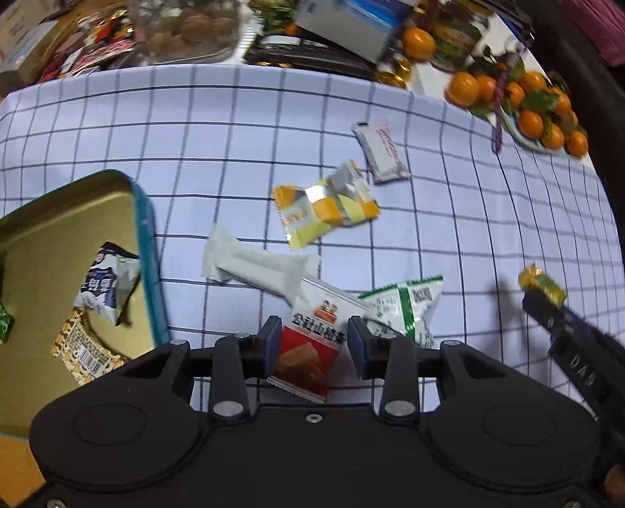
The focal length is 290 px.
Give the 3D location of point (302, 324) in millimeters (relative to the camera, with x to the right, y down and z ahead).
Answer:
(-8, 46, 186)

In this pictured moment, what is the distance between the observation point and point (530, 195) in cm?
26.8

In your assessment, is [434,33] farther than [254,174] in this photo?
Yes

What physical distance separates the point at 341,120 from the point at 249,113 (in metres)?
0.08

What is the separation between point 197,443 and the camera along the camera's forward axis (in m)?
0.05

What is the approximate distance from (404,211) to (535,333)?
7.24 inches

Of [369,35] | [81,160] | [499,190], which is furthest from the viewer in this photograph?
[499,190]

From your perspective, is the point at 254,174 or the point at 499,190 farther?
the point at 499,190

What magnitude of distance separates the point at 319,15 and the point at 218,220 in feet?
0.78

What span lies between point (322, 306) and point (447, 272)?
11.5 cm

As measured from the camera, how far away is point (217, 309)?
199 mm

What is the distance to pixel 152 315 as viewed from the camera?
165 mm

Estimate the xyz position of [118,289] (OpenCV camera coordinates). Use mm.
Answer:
(-143, 26, 176)

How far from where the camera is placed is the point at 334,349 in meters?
0.18

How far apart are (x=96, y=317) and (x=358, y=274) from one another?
214 millimetres

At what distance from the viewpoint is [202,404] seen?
17.6 centimetres

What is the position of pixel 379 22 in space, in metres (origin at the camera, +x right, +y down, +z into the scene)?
(0.062, -0.227, 0.213)

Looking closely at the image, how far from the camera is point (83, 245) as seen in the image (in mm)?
196

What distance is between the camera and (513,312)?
22.4 centimetres

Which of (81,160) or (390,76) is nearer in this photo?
(81,160)

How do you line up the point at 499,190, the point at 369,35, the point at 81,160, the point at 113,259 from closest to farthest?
the point at 113,259
the point at 81,160
the point at 369,35
the point at 499,190

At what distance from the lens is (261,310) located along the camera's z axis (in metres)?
0.20

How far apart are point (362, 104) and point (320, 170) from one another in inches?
3.12
